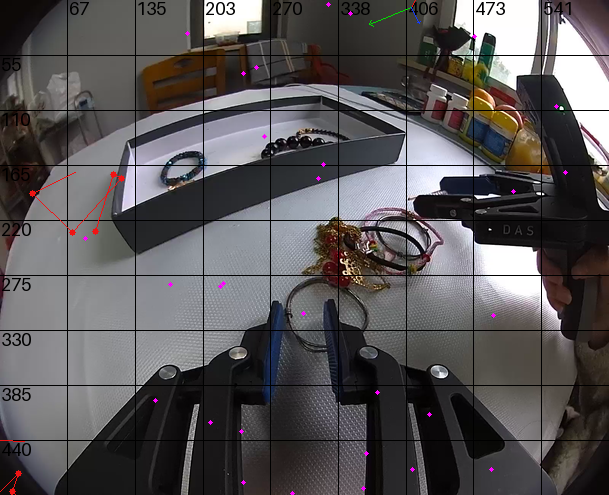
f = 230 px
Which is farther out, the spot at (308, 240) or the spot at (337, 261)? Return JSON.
{"estimate": "spot at (308, 240)"}
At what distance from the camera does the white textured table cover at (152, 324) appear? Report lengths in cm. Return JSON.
{"estimate_cm": 11.7}
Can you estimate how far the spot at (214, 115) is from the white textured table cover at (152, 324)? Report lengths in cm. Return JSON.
{"estimate_cm": 25.9}
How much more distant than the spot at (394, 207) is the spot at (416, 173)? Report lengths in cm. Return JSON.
{"estimate_cm": 4.8}
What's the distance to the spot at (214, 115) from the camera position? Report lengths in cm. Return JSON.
{"estimate_cm": 25.1}
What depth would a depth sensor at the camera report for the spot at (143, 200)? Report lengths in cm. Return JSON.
{"estimate_cm": 18.8}
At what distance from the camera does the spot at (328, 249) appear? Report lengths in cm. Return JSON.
{"estimate_cm": 15.7}
